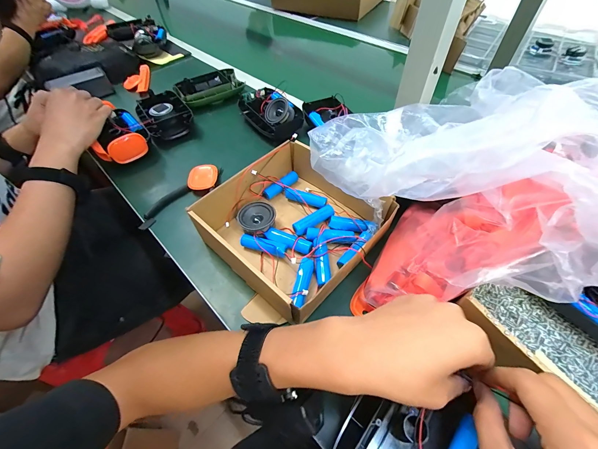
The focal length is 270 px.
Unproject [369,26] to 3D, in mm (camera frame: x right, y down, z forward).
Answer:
(271, -759, 1054)

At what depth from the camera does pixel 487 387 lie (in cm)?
22.9

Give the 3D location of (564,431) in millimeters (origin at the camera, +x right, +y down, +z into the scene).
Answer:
(157, 123, 163)

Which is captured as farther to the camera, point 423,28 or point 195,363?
point 423,28

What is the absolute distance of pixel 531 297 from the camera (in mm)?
335

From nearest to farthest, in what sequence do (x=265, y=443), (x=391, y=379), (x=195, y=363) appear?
(x=391, y=379) < (x=195, y=363) < (x=265, y=443)

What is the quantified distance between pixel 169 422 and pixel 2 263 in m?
0.816

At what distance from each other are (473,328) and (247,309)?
24.1 cm

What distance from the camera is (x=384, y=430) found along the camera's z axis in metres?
0.256

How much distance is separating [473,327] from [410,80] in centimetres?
35.1

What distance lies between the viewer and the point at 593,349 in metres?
0.300

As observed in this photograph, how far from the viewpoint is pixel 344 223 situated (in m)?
0.402

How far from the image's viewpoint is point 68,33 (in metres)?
0.911

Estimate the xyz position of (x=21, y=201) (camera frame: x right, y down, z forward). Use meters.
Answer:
(-0.392, -0.032, 0.387)

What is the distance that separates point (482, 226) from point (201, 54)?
97.4cm

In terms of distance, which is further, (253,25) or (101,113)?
(253,25)

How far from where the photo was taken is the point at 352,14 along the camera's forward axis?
1.018 m

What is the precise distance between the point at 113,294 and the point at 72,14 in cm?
138.5

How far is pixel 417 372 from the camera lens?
0.193m

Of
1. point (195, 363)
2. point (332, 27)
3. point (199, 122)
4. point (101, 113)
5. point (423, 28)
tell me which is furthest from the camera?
point (332, 27)

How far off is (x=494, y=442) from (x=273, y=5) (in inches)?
55.33

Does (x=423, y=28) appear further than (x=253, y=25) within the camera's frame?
No

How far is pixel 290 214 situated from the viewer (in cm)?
43.8
